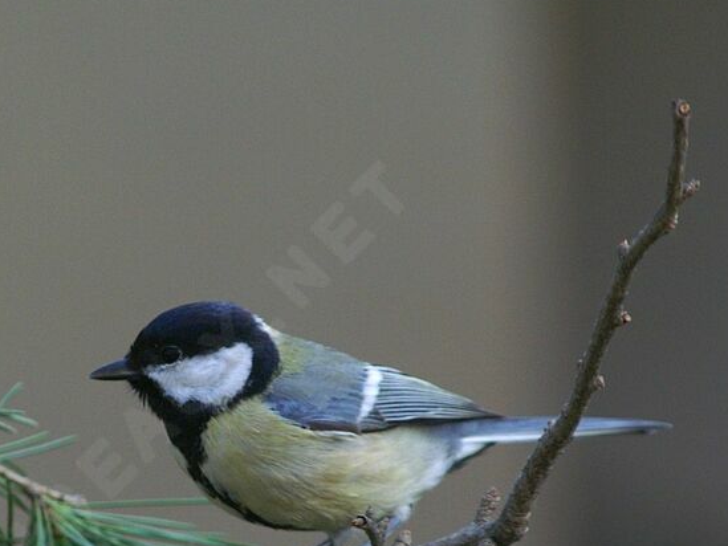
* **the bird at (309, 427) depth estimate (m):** 0.434
